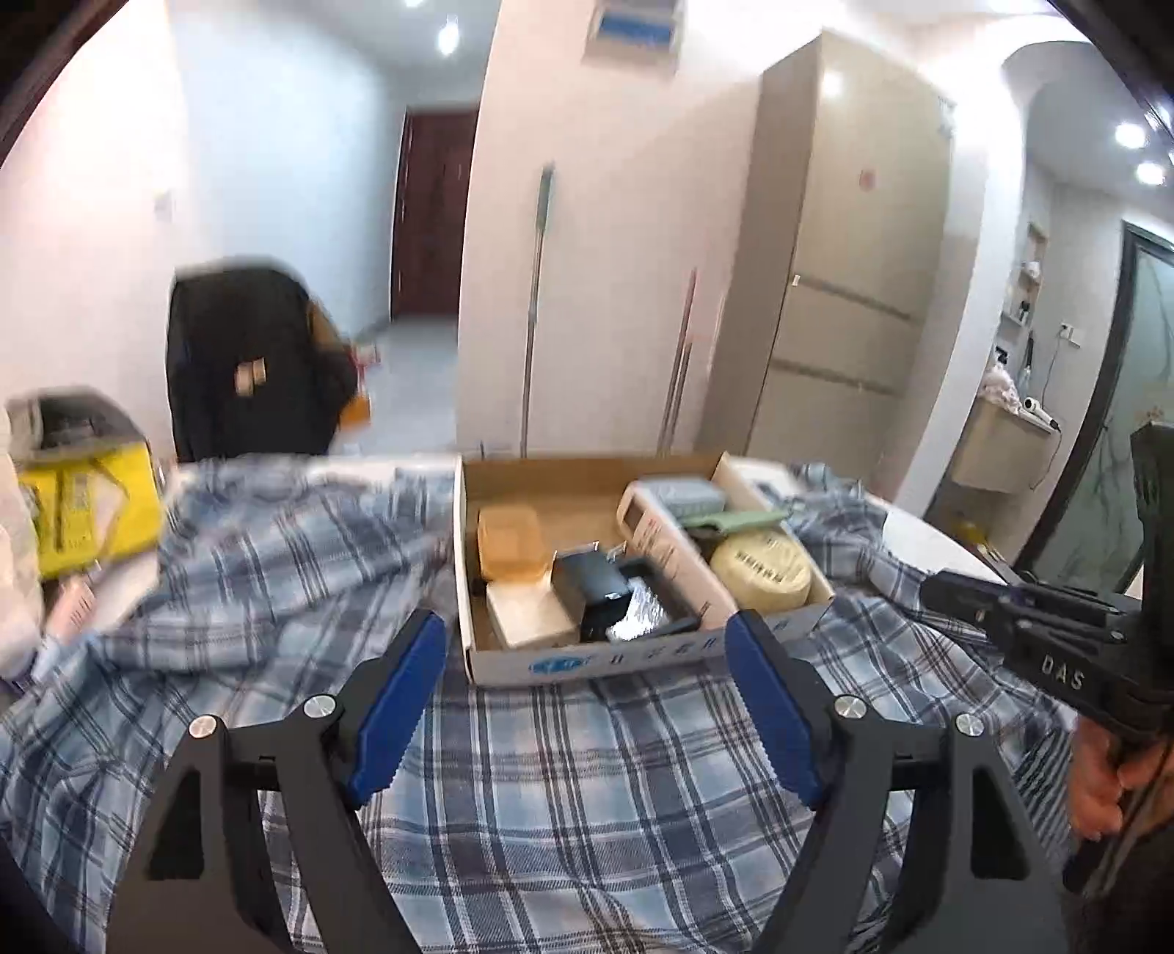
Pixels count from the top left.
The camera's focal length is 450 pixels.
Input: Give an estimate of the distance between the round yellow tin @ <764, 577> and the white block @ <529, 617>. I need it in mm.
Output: 147 millimetres
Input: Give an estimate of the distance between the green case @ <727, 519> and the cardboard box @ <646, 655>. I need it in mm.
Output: 109 millimetres
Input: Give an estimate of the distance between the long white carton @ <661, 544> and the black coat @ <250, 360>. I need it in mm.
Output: 1282 millimetres
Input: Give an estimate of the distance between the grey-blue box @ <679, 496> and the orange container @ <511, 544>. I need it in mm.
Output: 153 millimetres
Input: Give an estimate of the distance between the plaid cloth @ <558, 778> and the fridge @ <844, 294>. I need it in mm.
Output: 1288 millimetres
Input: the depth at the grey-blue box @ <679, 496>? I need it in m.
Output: 0.362 metres
